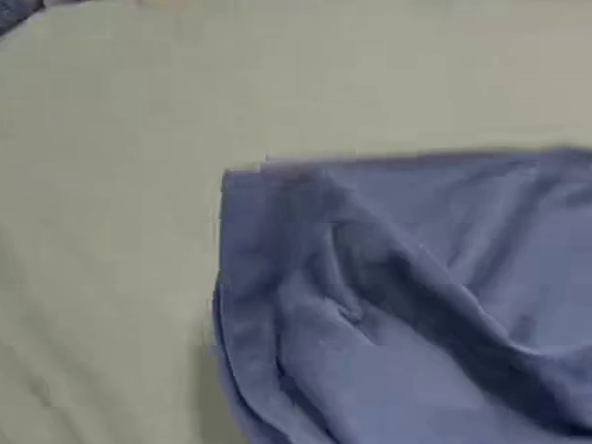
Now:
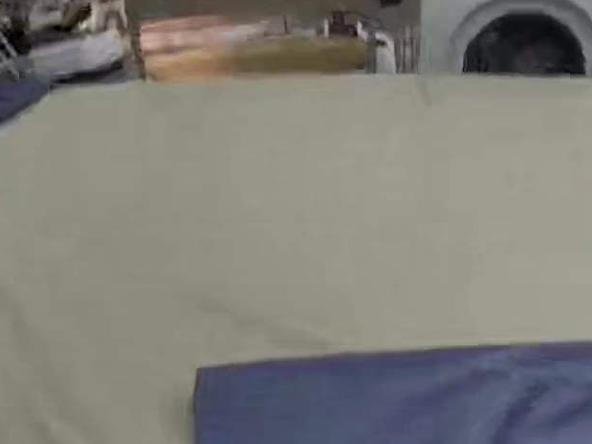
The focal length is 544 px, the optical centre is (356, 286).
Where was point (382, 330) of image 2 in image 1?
hidden
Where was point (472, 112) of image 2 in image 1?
[491, 14]
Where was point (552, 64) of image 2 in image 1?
out of view
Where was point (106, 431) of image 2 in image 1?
[99, 370]
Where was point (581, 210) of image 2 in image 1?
out of view
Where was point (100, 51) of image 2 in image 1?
out of view
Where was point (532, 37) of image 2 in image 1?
out of view
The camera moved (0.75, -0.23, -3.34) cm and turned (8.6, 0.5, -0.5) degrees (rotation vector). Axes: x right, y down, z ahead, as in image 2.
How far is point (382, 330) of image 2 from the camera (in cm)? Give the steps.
Same point in image 1: hidden, so can't triangulate
Estimated depth ≈ 33.8 cm
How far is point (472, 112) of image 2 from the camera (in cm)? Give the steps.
Same point in image 1: (491, 14)
Lens distortion: too large to triangulate
Estimated depth ≈ 71.7 cm
